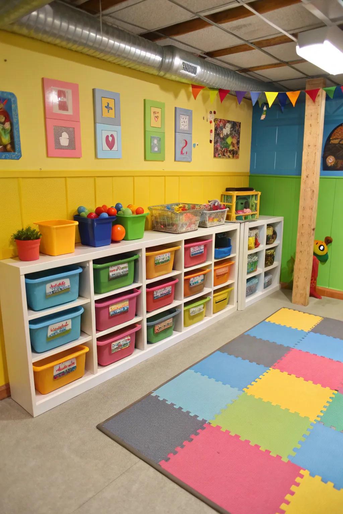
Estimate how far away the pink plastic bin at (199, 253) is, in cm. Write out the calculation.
Edge pixels: (190, 239), (190, 267)
Real span ~ 25.5 cm
Span in pixels = 267 - 239 = 28 px
Focal length ~ 380 px
Distance from the camera = focal length * real span / span in pixels = 380 * 25.5 / 28 = 346.1 cm
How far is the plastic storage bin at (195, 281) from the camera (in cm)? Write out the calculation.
Edge pixels: (209, 269), (184, 297)
Real span ~ 35.3 cm
Span in pixels = sqrt((209 - 184)**2 + (297 - 269)**2) = 38 px
Distance from the camera = focal length * real span / span in pixels = 380 * 35.3 / 38 = 353.0 cm
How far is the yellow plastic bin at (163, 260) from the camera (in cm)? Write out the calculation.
Edge pixels: (146, 249), (179, 249)
Real span ~ 27.6 cm
Span in pixels = 179 - 146 = 33 px
Distance from the camera = focal length * real span / span in pixels = 380 * 27.6 / 33 = 317.8 cm
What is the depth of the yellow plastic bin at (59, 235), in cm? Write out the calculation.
Edge pixels: (35, 224), (77, 224)
Real span ~ 28.3 cm
Span in pixels = 77 - 35 = 42 px
Distance from the camera = focal length * real span / span in pixels = 380 * 28.3 / 42 = 256.0 cm
